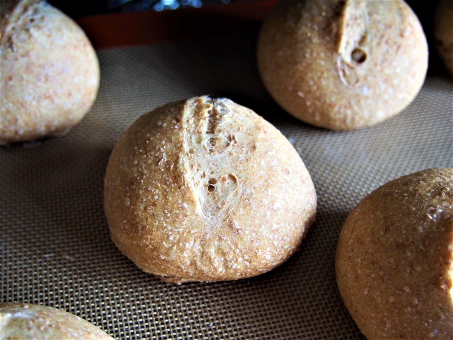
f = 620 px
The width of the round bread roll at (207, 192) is 8.5cm.
